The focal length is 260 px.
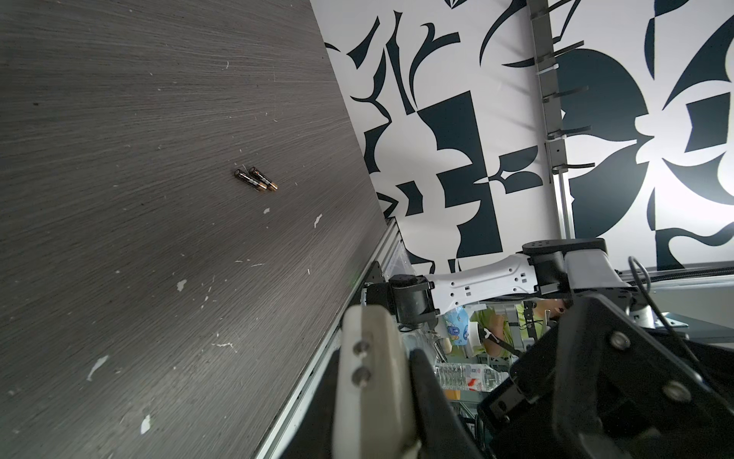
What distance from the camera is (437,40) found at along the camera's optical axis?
59.6 cm

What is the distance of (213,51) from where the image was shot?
0.333 m

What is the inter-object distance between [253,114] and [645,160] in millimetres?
798

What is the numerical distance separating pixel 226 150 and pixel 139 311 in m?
0.186

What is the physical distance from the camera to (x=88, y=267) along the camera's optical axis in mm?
198

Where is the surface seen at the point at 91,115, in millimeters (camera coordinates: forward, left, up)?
(215, 239, 81)

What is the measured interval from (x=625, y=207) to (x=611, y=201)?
0.112 ft

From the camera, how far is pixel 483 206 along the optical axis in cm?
71.1

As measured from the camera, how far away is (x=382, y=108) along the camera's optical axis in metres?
0.693

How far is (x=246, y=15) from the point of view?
1.301 feet

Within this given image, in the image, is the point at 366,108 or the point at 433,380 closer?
the point at 433,380

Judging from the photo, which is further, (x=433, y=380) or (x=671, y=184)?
(x=671, y=184)

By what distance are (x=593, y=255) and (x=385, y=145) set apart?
1.694 feet

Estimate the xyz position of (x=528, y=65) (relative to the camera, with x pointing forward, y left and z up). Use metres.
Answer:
(0.563, -0.333, 0.314)

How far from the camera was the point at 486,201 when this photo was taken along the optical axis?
704mm

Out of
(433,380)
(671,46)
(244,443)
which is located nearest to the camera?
(433,380)

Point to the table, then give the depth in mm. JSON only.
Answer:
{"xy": [119, 199], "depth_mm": 221}

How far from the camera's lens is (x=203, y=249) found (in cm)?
27.6
